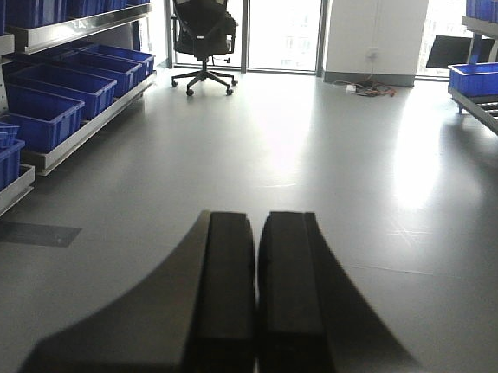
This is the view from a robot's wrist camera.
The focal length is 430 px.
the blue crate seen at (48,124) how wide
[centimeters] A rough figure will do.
approximately 32 cm
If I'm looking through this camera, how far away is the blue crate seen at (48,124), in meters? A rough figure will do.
approximately 1.88 m
